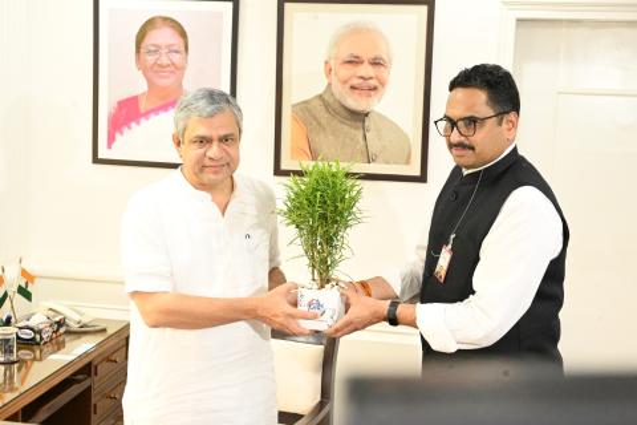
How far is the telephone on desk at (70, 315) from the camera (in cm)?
320.1
